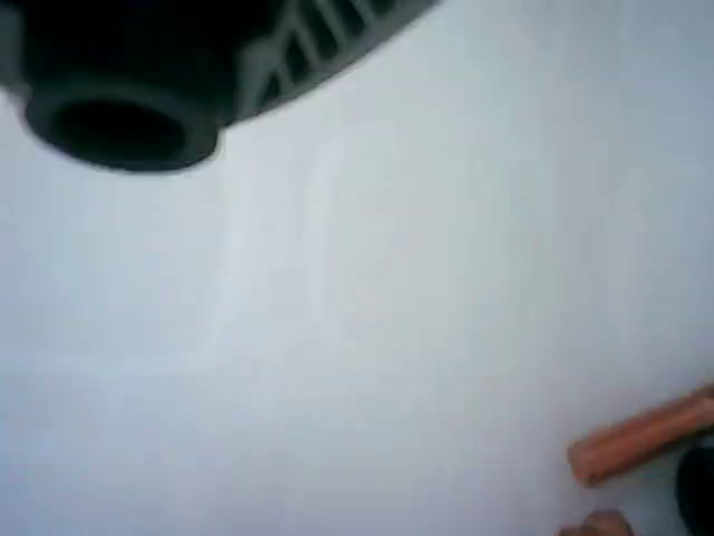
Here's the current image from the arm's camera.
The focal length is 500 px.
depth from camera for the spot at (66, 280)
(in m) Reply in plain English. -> The spot at (66, 280) is at a depth of 0.237 meters.
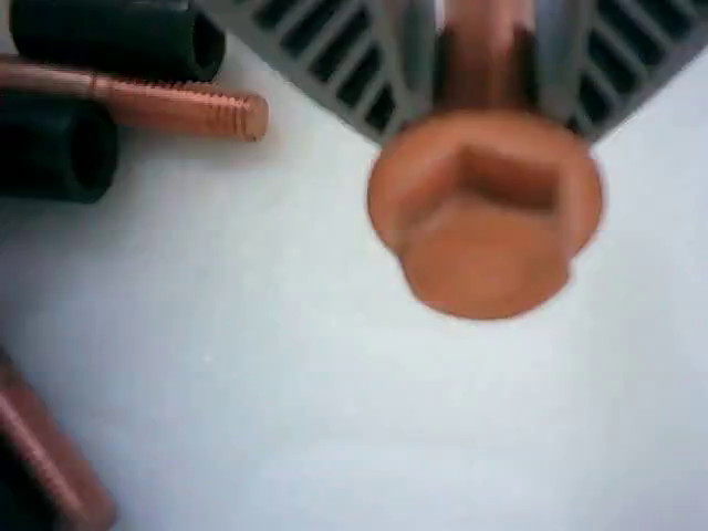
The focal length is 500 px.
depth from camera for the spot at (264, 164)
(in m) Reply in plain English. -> The spot at (264, 164) is at a depth of 0.187 meters.
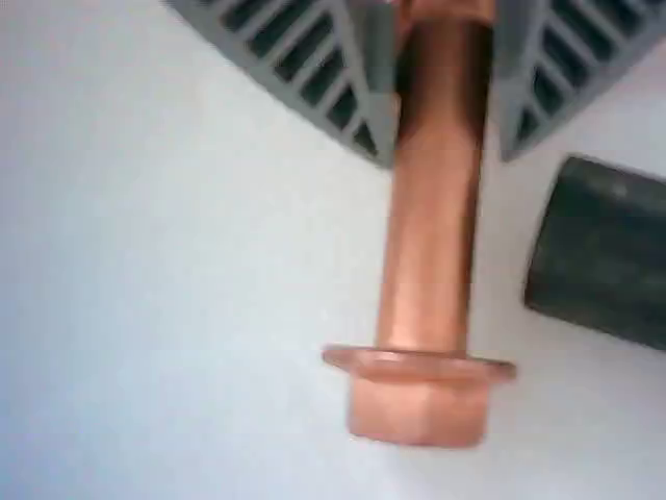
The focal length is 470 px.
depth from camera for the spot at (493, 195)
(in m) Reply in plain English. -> The spot at (493, 195) is at a depth of 0.138 meters.
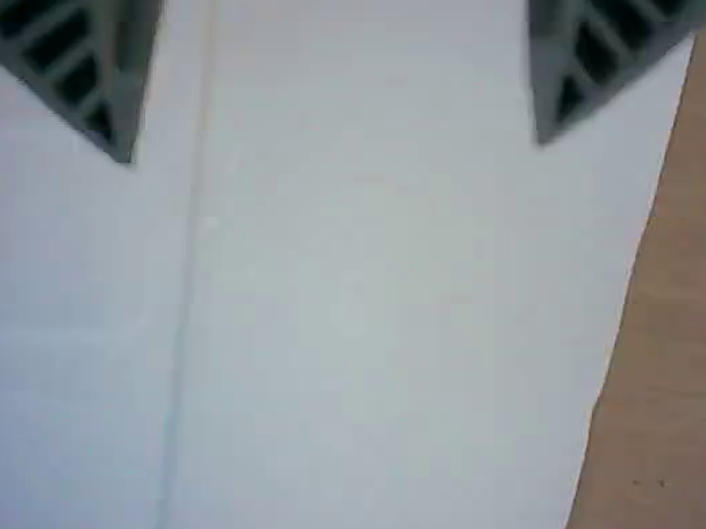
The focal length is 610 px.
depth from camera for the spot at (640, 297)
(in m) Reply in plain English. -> The spot at (640, 297) is at a depth of 0.322 meters.
